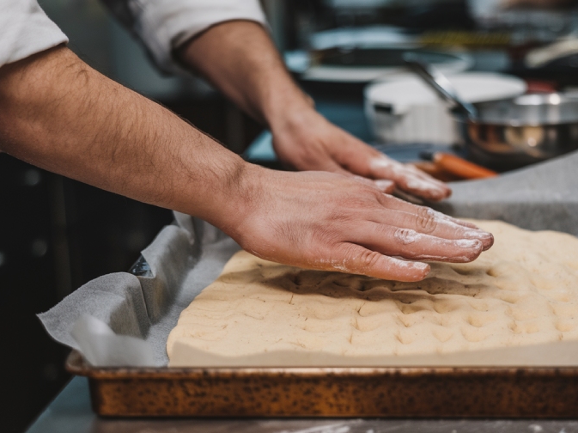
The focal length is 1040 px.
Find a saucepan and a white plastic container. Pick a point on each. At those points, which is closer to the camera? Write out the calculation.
Saucepan: at (530, 123), depth ≈ 104.3 cm
White plastic container: at (425, 108), depth ≈ 119.2 cm
Compare the depths: 104.3 < 119.2
Answer: saucepan
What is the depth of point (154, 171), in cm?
76.6
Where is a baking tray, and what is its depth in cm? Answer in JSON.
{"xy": [407, 388], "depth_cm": 67.2}
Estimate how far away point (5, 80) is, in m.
0.720
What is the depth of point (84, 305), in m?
0.732
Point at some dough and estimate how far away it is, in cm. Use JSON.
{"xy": [421, 310], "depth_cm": 78.5}
